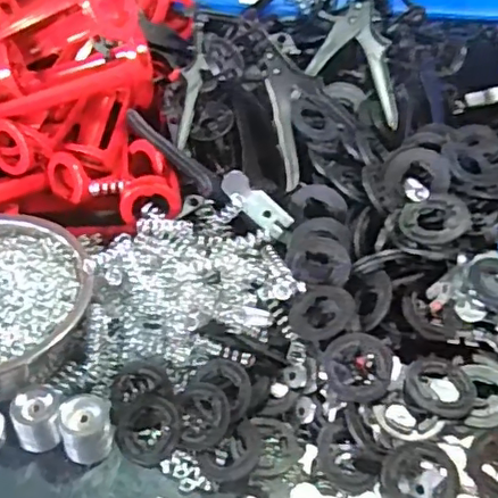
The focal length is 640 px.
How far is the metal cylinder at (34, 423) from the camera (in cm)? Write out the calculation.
Edge pixels: (36, 386), (35, 453)
Real span ≈ 4.9 cm
Apparent span = √((36 − 35)² + (453 − 386)²) = 67 px
Depth = focal length × real span ÷ apparent span = 640 × 4.9 ÷ 67 = 46.8 cm
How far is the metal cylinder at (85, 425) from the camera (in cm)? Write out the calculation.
Edge pixels: (85, 394), (85, 465)
Real span ≈ 5.1 cm
Apparent span = 465 − 394 = 71 px
Depth = focal length × real span ÷ apparent span = 640 × 5.1 ÷ 71 = 46.0 cm
